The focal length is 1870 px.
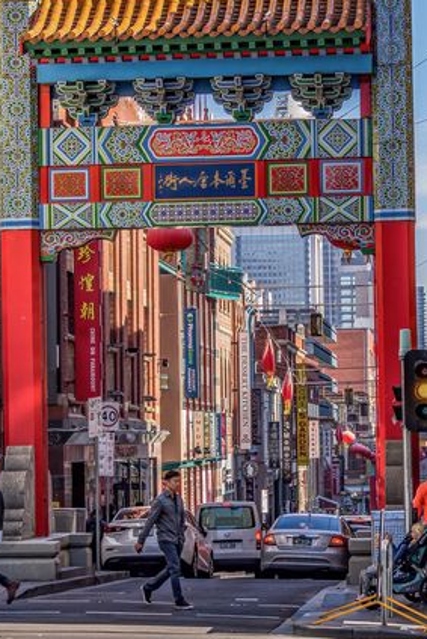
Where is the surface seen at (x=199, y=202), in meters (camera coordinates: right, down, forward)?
(-0.21, -1.81, 28.97)

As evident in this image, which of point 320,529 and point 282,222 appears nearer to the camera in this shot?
point 282,222

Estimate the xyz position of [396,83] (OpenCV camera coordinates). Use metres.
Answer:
(2.82, -3.64, 28.86)

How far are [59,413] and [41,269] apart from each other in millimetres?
22556

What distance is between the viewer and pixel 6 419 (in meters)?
29.1

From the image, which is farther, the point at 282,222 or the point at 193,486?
the point at 193,486

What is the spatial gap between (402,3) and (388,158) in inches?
97.8

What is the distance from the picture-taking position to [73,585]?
91.1 ft

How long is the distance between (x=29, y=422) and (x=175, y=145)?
16.0 feet

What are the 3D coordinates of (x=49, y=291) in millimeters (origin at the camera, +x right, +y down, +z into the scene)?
(-4530, -769, 51558)

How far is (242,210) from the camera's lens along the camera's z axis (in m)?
28.9

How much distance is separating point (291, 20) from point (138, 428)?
34250mm

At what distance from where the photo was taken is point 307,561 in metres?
33.3

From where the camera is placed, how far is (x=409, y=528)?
884 inches

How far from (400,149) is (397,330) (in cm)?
280

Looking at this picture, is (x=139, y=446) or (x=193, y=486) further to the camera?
(x=193, y=486)

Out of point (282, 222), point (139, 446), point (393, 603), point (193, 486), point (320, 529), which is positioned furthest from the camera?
point (193, 486)

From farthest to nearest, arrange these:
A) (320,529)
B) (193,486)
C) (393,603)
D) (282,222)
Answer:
1. (193,486)
2. (320,529)
3. (282,222)
4. (393,603)

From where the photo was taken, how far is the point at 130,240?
65419 mm

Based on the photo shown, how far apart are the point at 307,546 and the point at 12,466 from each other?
22.6ft

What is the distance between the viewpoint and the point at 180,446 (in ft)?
246

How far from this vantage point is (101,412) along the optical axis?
35795mm

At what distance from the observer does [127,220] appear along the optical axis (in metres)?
29.0
